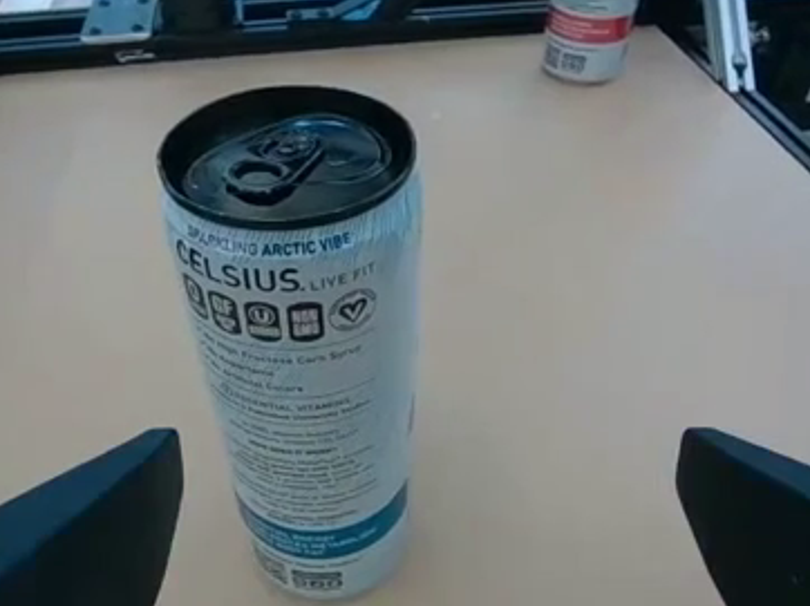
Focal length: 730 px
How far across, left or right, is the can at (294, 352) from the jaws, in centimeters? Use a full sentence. The TCP must translate sideways to align with the can at (294, 352), by 2.5 centimeters to the left.
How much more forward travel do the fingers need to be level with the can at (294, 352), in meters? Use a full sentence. The remaining forward travel before the fingers are even with the can at (294, 352) is 0.045 meters.
